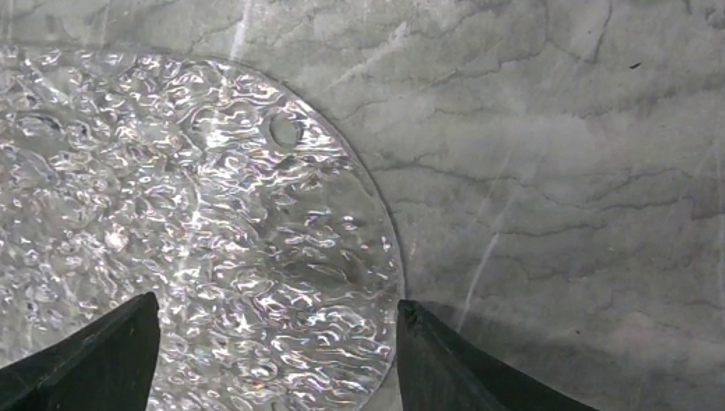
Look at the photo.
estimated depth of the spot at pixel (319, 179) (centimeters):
15.1
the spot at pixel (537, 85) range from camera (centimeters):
12.8
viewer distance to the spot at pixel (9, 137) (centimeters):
18.7
